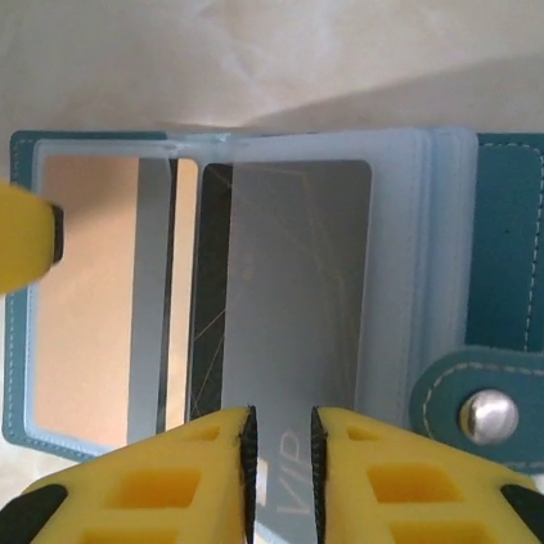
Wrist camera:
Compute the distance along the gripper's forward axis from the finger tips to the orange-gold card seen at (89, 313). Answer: Along the gripper's pointing direction, the orange-gold card seen at (89, 313) lies ahead of the fingertips by 0.058 meters.
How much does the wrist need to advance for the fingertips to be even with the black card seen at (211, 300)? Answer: The approach-axis offset between the TCP and the black card seen at (211, 300) is 0.043 meters.
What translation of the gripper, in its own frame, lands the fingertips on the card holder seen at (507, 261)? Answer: To bring the fingertips to the card holder, the gripper must move 0.048 meters right, 0.021 meters up and 0.028 meters forward.
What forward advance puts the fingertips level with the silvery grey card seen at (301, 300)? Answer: In the gripper's forward direction, the gap from the tips to the silvery grey card seen at (301, 300) measures 0.026 meters.
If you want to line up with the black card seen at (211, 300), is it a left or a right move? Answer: To line up with the black card seen at (211, 300), the gripper must shift left.
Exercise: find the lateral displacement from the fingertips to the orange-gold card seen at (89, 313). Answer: I need to move sideways to line up with the orange-gold card seen at (89, 313), and the move is 0.058 meters left.
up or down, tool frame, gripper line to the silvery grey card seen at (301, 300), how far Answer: Seen from the wrist camera, the silvery grey card seen at (301, 300) sits off the gripper axis vertically, at 0.012 meters up.
